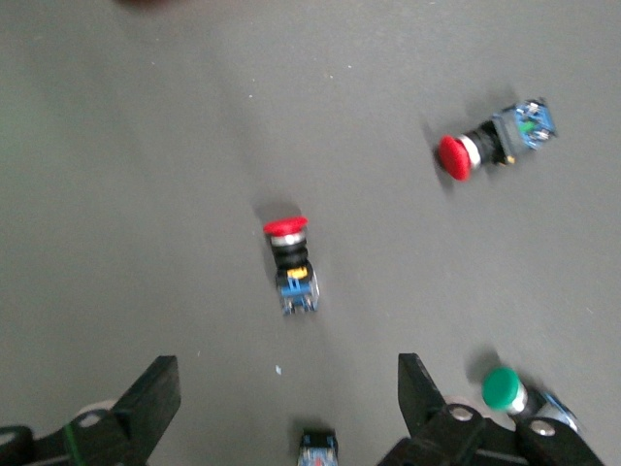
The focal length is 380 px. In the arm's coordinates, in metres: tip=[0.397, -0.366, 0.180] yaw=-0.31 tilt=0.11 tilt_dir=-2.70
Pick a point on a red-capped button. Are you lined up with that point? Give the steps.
Red-capped button: at (283, 227)
Spot straight below the gripper: (317, 276)
Offset right in the picture ≈ -0.023 m
Offset up in the picture ≈ 0.047 m
Picture right, in the arm's axes = (cos(yaw), sin(yaw)) = (cos(-0.31), sin(-0.31)) = (0.952, -0.305)
Picture up, in the arm's axes = (-sin(yaw), cos(yaw)) = (0.305, 0.952)
Move = offset right × picture right + offset up × picture up = -0.023 × (0.952, -0.305) + 0.047 × (0.305, 0.952) = (-0.008, 0.052) m
Goal = tip + move = (0.397, -0.366) + (-0.008, 0.052) = (0.389, -0.314) m
Length of the move = √((-0.008)² + 0.052²) = 0.053 m
Lined up (within 0.02 m)? 0.053 ≥ 0.02, so no
